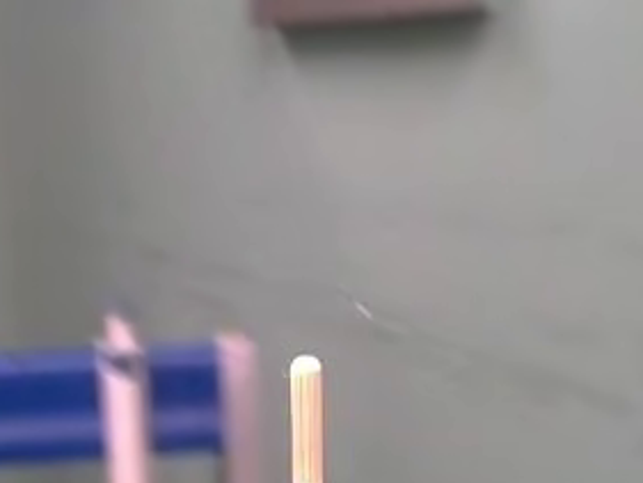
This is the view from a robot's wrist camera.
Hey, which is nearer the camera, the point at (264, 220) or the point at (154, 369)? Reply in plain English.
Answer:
Between the point at (264, 220) and the point at (154, 369), the one closer to the camera is the point at (154, 369).
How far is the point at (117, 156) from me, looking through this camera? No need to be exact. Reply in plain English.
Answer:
Seen from the camera, the point at (117, 156) lies at a depth of 46 in.
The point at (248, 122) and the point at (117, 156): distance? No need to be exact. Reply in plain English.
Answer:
Measured in 3D, the distance from the point at (248, 122) to the point at (117, 156) is 10 in.
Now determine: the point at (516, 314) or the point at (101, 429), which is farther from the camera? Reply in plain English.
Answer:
For the point at (516, 314) versus the point at (101, 429), the deeper object is the point at (516, 314).
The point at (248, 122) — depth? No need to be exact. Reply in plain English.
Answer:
In camera coordinates, the point at (248, 122) has a depth of 40 in.
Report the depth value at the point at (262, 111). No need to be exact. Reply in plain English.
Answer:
From where the picture was taken, the point at (262, 111) is about 39 in away.
